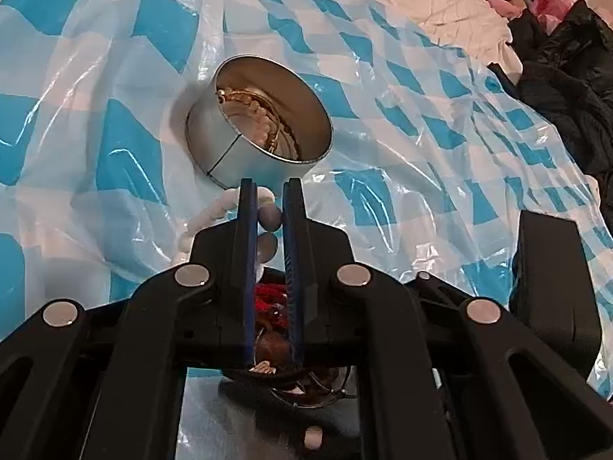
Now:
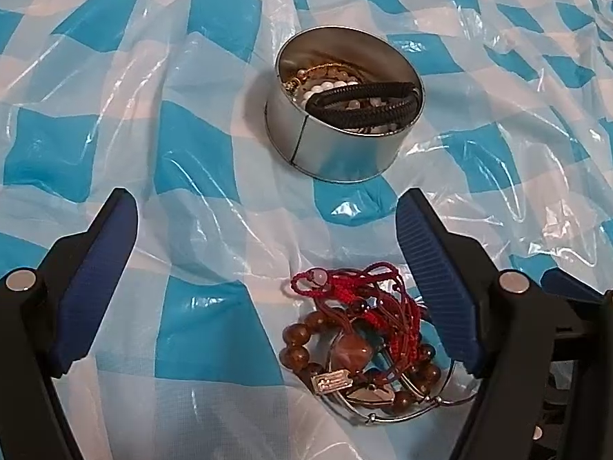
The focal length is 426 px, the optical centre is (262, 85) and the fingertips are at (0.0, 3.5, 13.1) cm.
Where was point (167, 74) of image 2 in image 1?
[112, 71]
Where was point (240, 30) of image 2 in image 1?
[179, 41]
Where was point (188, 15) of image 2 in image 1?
[135, 17]
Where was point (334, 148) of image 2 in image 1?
[248, 167]
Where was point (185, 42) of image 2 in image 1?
[131, 43]
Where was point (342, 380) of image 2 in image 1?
[266, 370]
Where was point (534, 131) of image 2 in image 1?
[412, 181]
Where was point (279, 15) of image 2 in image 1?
[210, 34]
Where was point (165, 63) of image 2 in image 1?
[106, 58]
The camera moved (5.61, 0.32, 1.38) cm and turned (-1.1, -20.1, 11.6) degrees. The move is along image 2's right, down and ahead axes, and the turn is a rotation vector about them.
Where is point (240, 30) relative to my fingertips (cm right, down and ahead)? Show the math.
Match in image 1: (179, 41)
Lens distortion: small
With the camera's turn undone = (179, 41) rotated by (1.1, 20.1, -11.6) degrees = (321, 35)
Disparity in x = 321 - 240 = 81 px
Pixels from centre = 321 - 262 = 59 px
Depth = (focal length · move right - pixels from centre · move ahead) / disparity = (426 · 5.61 - 59 · 1.38) / 81 = (2389.86 - 81.42) / 81 = 2308.44 / 81 = 28.5 cm
Right of the camera = (x - centre x) · depth / focal length = (240 - 262) · 28.5 / 426 = -1.5 cm
Down from the camera = (y - centre y) · depth / focal length = (30 - 85) · 28.5 / 426 = -3.7 cm
Offset = (right, down, depth) - fingertips = (-1.5, -3.7, 28.5) - (0.0, 3.5, 13.1) = (-1.5, -7.2, 15.4) cm
Between the fingers? no
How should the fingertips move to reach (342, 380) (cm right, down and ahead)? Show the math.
Match in image 1: (266, 370)
Lens distortion: noticeable, but triangulation still works here
With the camera's turn undone = (266, 370) rotated by (1.1, 20.1, -11.6) degrees = (484, 361)
Disparity in x = 484 - 342 = 142 px
Pixels from centre = 484 - 262 = 222 px
Depth = (focal length · move right - pixels from centre · move ahead) / disparity = (426 · 5.61 - 222 · 1.38) / 142 = (2389.86 - 306.36) / 142 = 2083.5 / 142 = 14.7 cm
Right of the camera ≈ 3.4 cm
Down from the camera ≈ 12.6 cm
Offset = (right, down, depth) - fingertips = (3.4, 12.6, 14.7) - (0.0, 3.5, 13.1) = (3.4, 9.1, 1.6) cm
Between the fingers? no
